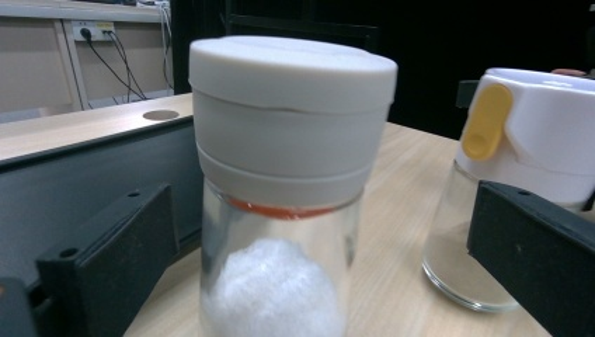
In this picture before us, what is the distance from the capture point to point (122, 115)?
1.404 feet

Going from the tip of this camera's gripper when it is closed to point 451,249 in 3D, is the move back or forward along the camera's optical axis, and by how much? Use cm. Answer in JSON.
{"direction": "forward", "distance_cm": 5.3}

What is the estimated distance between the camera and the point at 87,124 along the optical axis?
15.47 inches

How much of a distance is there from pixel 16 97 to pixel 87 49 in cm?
34.0

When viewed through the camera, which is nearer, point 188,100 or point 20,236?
point 20,236

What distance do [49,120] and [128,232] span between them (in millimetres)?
445

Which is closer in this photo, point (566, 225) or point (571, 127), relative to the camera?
point (566, 225)

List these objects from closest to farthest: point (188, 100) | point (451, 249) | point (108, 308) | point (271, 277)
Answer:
1. point (108, 308)
2. point (271, 277)
3. point (451, 249)
4. point (188, 100)

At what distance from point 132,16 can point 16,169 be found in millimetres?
1491

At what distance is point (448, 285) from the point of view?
17.3 cm

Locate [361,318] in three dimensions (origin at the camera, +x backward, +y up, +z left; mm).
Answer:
(-164, -81, -34)

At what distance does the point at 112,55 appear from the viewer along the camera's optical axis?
144.2 cm

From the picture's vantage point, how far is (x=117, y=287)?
0.209ft

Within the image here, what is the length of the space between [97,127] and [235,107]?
40.1 centimetres

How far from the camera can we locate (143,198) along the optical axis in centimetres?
7.8

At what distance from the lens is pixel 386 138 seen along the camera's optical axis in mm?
420

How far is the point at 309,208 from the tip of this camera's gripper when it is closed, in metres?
0.036

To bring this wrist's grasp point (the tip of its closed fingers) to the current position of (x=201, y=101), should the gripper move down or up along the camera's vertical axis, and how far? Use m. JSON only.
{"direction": "up", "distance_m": 0.024}

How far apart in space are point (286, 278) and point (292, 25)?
0.314 meters

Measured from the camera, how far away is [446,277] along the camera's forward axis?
0.566 ft

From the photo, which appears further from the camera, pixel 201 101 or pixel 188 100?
pixel 188 100

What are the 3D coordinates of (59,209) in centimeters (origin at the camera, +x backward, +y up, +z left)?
(-21.5, -2.9, 16.9)

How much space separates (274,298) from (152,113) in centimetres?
43.3

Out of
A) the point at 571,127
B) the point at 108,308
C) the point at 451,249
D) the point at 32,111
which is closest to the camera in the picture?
the point at 108,308

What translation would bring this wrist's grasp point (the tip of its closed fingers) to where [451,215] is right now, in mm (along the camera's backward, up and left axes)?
(-50, -18, -73)

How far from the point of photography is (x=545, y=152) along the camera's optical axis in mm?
123

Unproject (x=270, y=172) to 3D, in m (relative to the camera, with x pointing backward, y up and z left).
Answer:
(-0.072, -0.001, 0.006)
